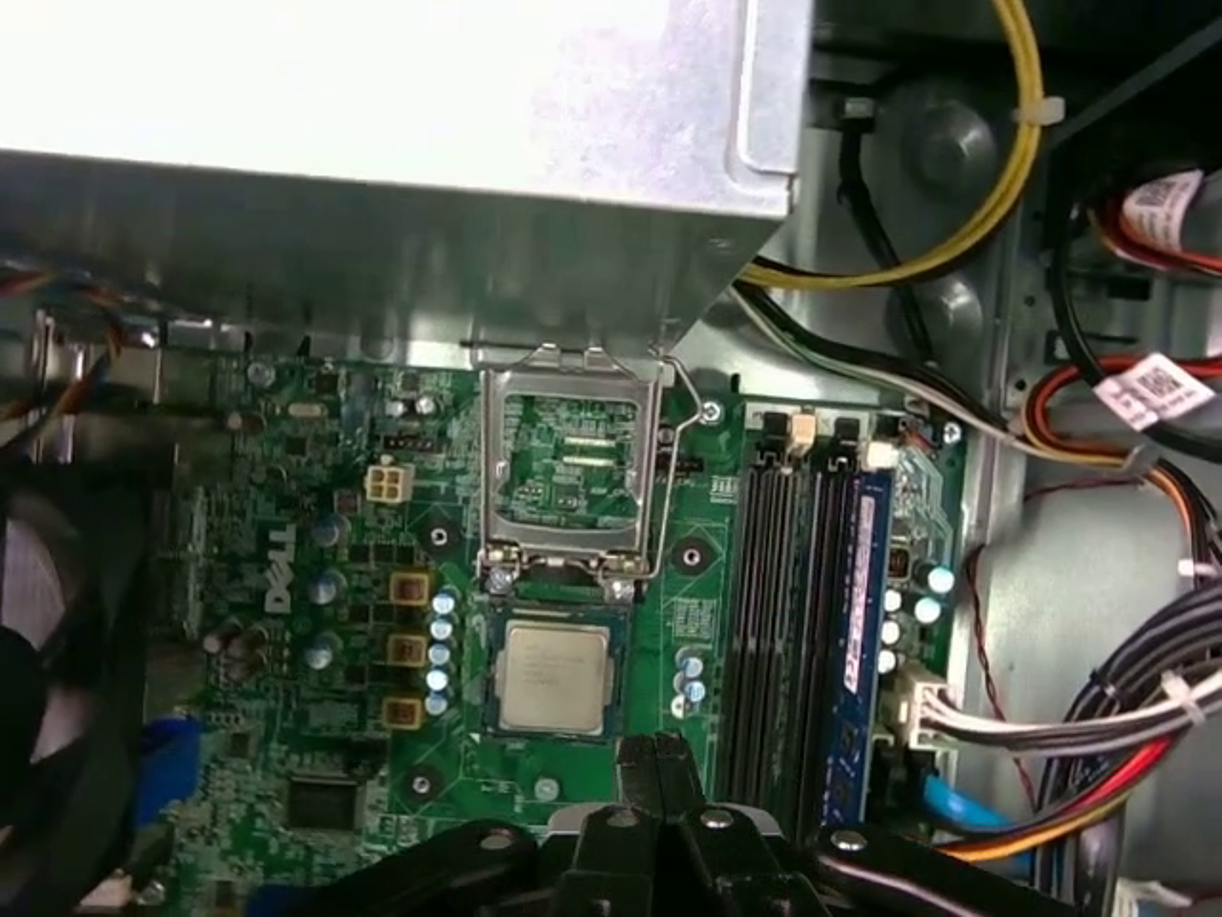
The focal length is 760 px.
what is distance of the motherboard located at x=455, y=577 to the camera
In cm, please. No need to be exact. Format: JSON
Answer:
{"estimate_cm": 23}
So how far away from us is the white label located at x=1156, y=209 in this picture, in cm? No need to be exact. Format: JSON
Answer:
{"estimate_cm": 17}
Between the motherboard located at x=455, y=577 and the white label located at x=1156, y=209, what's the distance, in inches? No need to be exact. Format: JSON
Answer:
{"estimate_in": 8}
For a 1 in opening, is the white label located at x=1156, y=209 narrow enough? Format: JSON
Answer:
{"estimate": true}
